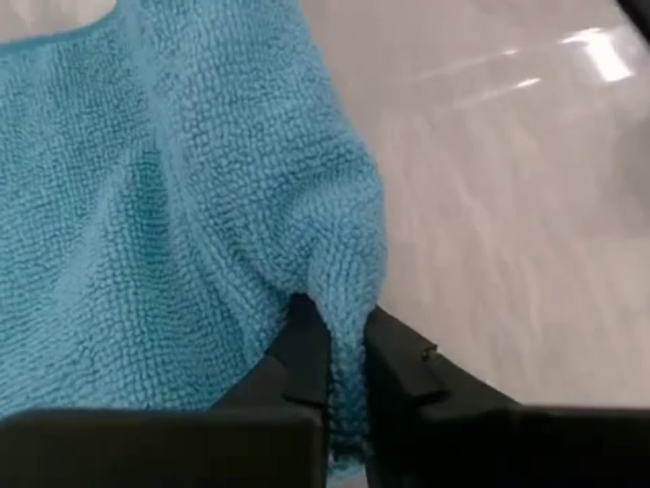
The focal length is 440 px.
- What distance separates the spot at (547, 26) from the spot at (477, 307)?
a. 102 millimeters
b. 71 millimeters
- a
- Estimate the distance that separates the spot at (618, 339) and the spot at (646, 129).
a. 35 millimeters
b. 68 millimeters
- b
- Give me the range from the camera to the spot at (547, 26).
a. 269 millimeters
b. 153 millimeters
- b
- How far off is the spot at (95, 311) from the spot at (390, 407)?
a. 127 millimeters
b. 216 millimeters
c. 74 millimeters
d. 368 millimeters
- c
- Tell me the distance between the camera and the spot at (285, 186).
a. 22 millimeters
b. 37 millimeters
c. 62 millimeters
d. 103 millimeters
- d
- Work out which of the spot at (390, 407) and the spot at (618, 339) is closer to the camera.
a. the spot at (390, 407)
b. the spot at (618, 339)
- a
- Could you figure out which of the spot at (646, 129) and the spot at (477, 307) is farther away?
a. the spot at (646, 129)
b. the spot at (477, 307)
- a
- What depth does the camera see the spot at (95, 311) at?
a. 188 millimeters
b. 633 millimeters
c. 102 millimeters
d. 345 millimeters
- c
